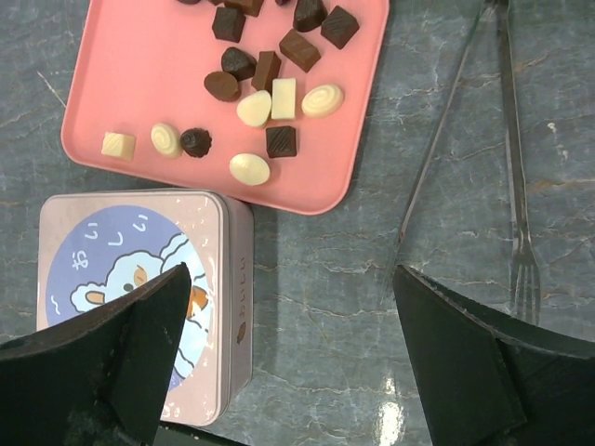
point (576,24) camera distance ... 292mm
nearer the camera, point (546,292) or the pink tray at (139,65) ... point (546,292)
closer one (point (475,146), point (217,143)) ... point (475,146)
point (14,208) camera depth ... 403mm
